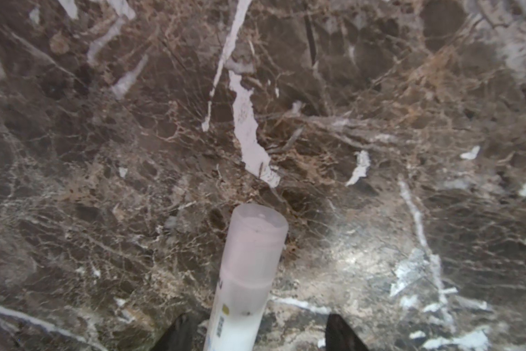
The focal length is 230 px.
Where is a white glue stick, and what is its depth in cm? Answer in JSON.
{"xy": [258, 226], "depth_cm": 9.3}
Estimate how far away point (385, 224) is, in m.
0.110
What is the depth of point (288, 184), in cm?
10.9
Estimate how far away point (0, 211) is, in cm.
12.7
